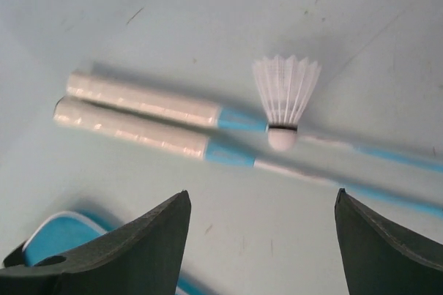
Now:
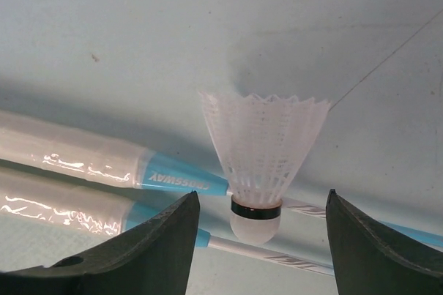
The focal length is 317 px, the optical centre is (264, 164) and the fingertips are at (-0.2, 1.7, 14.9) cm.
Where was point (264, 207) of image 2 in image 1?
[287, 124]
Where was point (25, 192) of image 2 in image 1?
[152, 131]
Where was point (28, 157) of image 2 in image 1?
[158, 109]
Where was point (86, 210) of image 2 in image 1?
[185, 141]
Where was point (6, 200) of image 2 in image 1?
[143, 135]
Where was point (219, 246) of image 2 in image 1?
[260, 164]
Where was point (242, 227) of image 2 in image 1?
[274, 133]
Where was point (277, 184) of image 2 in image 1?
[293, 106]
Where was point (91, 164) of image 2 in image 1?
[190, 113]
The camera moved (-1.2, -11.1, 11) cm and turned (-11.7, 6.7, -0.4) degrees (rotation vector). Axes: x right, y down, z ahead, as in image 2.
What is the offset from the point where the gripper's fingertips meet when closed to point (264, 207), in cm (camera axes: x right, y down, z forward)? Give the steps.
Same point in image 1: (287, 124)
Lens distortion: small
With the camera's turn undone = (287, 124) rotated by (11.7, -6.7, 0.4) degrees = (250, 56)
Disparity in y = 56 - 207 = -151 px
Pixels from centre = 56 - 164 = -108 px
Depth = (focal length * move down - pixels from centre * move ahead) / disparity = (317 * (-11.1) - (-108) * 11) / (-151) = (-3518.7 - (-1188)) / (-151) = -2330.7 / (-151) = 15.4 cm
Right of the camera = (x - centre x) * depth / focal length = (264 - 264) * 15.4 / 317 = 0.0 cm
Down from the camera = (y - centre y) * depth / focal length = (207 - 164) * 15.4 / 317 = 2.1 cm
Offset = (right, down, depth) - fingertips = (0.0, 2.1, 15.4) - (-0.2, 1.7, 14.9) = (0.2, 0.4, 0.5) cm
Between the fingers? yes
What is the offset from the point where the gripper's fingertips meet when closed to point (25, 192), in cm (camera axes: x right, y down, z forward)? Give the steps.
Same point in image 1: (152, 131)
Lens distortion: small
With the camera's turn undone = (152, 131) rotated by (11.7, -6.7, 0.4) degrees = (102, 59)
Disparity in y = 59 - 192 = -133 px
Pixels from centre = 59 - 164 = -105 px
Depth = (focal length * move down - pixels from centre * move ahead) / disparity = (317 * (-11.1) - (-105) * 11) / (-133) = (-3518.7 - (-1155)) / (-133) = -2363.7 / (-133) = 17.8 cm
Right of the camera: about -13.7 cm
Down from the camera: about 1.6 cm
Offset = (right, down, depth) - fingertips = (-13.7, 1.6, 17.8) - (-0.2, 1.7, 14.9) = (-13.5, -0.1, 2.9) cm
Between the fingers? no
